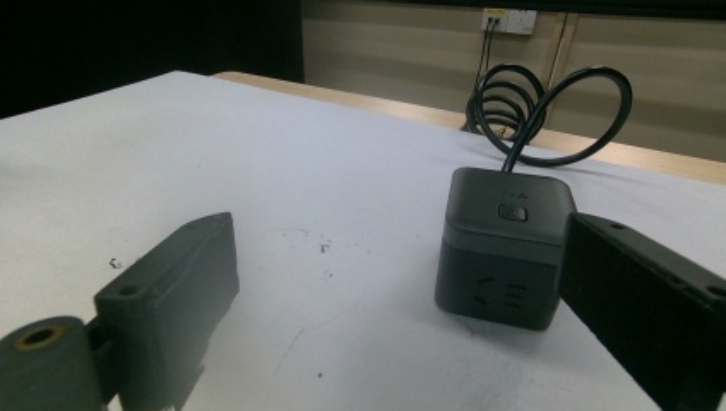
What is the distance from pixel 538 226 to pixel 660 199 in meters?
0.189

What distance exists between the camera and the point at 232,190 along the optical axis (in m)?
0.298

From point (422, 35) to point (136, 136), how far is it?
127.5 centimetres

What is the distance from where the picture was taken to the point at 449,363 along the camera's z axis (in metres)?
0.171

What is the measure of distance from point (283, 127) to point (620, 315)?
375 mm

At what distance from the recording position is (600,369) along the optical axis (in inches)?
6.56

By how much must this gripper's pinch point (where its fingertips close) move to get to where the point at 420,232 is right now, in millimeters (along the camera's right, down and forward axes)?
(30, 12, 138)

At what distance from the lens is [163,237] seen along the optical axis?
0.253 metres

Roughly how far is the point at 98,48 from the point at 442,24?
108.9cm

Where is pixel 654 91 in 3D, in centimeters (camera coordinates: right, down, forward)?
(91.6, -35.5, 115.6)

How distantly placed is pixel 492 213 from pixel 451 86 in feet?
4.610

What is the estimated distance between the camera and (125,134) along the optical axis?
0.398 metres

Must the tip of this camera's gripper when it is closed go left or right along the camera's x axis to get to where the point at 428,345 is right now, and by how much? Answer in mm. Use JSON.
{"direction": "right", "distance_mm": 23}

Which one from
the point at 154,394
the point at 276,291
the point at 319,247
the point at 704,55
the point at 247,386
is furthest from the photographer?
the point at 704,55

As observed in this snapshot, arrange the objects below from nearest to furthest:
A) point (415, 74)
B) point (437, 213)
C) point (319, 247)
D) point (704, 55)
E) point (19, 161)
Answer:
1. point (319, 247)
2. point (437, 213)
3. point (19, 161)
4. point (704, 55)
5. point (415, 74)

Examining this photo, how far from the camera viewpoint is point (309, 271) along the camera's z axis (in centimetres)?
22.3

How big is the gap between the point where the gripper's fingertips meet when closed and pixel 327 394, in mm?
93

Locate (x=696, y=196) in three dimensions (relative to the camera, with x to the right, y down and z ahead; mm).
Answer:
(254, -7, 281)

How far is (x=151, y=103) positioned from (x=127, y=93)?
70 millimetres

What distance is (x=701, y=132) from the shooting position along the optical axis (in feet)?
3.770

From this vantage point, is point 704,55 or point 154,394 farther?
point 704,55

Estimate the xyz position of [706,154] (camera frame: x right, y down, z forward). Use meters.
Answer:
(1.085, -0.158, 1.166)

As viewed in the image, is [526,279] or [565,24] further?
[565,24]

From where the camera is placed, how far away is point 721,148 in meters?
1.142

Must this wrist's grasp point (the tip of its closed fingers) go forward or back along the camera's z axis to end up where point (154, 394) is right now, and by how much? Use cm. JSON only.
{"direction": "back", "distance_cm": 4.8}

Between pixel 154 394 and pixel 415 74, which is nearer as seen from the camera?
pixel 154 394

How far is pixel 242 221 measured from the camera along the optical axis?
266 millimetres
